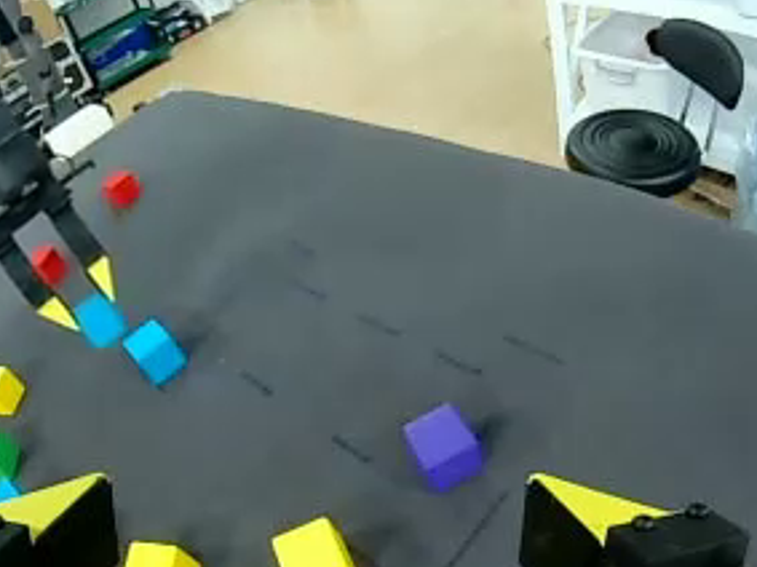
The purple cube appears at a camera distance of 0.27 m.
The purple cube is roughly 0.03 m across.
